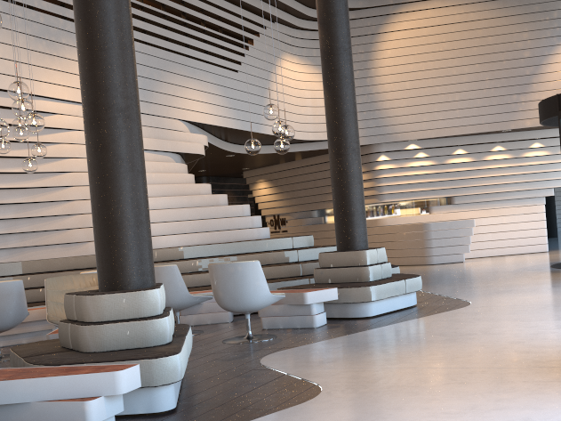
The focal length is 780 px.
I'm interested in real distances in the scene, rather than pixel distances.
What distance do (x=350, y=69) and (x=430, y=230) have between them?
27.9ft

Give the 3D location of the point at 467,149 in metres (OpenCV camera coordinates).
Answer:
(4.11, -1.33, 17.25)

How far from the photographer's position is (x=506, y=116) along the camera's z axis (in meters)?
16.4

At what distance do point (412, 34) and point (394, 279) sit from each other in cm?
924

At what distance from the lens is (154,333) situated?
16.0 feet

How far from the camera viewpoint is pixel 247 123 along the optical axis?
14494mm

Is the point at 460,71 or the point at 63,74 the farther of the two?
the point at 460,71

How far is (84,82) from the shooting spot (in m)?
5.15

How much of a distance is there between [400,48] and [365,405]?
1352 centimetres

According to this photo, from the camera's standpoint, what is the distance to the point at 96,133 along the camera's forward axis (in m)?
5.10

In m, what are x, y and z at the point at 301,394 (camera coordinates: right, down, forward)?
(0.13, 1.13, 4.77)

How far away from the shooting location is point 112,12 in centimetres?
513

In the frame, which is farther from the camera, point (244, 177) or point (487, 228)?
point (244, 177)

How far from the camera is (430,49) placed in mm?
16736

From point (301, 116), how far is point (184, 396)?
12164 millimetres

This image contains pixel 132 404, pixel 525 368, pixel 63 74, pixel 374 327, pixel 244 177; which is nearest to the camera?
pixel 132 404

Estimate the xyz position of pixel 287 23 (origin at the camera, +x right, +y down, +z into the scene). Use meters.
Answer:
(0.15, -3.83, 16.27)

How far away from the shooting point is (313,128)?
16911 mm

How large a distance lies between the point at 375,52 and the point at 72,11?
324 inches

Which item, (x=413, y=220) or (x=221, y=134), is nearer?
(x=221, y=134)

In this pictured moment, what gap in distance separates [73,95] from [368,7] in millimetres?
8617

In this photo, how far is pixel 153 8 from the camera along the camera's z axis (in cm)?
1206

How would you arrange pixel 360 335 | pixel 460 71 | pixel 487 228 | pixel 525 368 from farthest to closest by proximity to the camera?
pixel 487 228 → pixel 460 71 → pixel 360 335 → pixel 525 368
